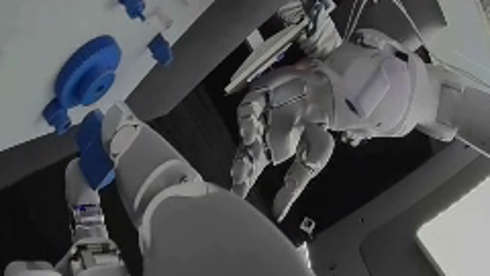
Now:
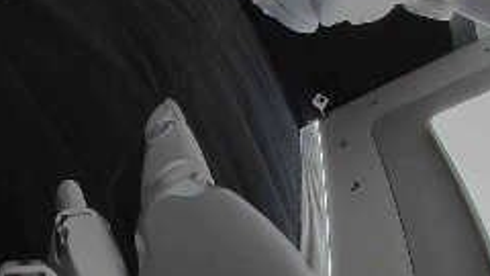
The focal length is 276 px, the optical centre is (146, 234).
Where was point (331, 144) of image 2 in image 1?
[321, 268]
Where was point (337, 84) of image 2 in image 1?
[324, 208]
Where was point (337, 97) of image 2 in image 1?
[324, 219]
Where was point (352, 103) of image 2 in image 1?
[338, 223]
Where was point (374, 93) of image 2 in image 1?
[359, 210]
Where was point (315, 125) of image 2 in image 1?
[303, 250]
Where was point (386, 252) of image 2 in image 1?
out of view
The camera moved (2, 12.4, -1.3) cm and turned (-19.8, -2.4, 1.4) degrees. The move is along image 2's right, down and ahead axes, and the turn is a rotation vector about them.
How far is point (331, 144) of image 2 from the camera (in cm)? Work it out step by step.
In image 1: (321, 268)
Lens distortion: too large to triangulate
Depth ≈ 250.0 cm
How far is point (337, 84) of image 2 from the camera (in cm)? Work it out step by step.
In image 1: (324, 208)
Lens distortion: too large to triangulate
Depth ≈ 262.3 cm
